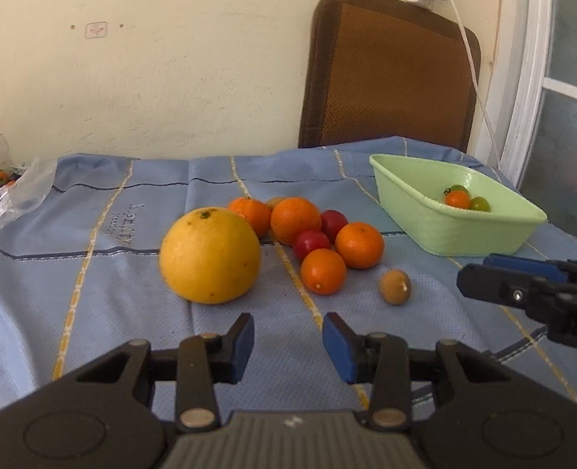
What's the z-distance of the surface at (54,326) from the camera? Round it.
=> About 16 cm.
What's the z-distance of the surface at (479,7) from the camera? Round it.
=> About 46 cm.
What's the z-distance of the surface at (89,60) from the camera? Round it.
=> About 35 cm.
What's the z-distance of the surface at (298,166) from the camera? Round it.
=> About 47 cm.
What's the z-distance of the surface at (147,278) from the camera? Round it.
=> About 21 cm.
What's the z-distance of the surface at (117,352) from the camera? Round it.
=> About 9 cm.
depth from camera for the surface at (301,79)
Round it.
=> About 47 cm.
